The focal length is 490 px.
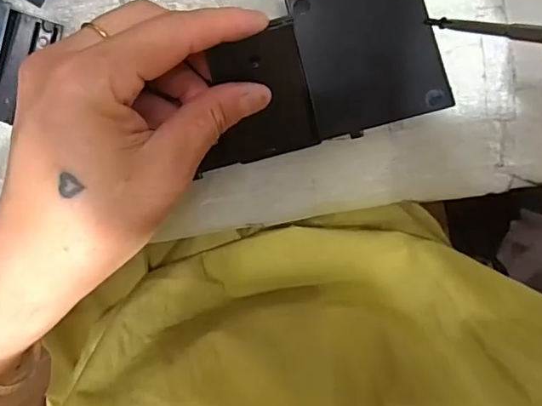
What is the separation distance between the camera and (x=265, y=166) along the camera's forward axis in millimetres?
258

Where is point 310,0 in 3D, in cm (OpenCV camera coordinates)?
(1.8, -9.4, 22.6)

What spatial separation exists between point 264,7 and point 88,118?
128 mm

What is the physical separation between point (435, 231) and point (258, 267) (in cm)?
15.4

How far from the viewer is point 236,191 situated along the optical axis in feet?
0.85

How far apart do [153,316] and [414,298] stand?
13.6cm

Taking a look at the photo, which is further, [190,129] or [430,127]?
[430,127]

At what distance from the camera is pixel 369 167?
0.27 meters

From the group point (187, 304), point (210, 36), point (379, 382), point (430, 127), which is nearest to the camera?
point (210, 36)

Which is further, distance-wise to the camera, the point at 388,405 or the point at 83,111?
the point at 388,405

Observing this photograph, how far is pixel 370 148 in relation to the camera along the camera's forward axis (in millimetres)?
264

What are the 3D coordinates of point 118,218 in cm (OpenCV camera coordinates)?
(-5.1, 0.5, 16.1)

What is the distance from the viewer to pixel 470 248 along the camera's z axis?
142.5 cm

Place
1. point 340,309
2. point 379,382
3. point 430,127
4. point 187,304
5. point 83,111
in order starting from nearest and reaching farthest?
1. point 83,111
2. point 379,382
3. point 340,309
4. point 430,127
5. point 187,304

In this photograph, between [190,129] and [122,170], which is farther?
[190,129]

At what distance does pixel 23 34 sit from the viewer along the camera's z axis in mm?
213

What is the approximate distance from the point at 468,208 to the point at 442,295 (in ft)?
3.90

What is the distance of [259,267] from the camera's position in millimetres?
318

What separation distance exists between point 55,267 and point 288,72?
0.12 metres

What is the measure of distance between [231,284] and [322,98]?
0.427 ft

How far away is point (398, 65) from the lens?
24.1 centimetres

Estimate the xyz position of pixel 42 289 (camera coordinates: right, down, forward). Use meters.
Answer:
(-0.078, 0.030, 0.164)

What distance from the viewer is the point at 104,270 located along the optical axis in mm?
169
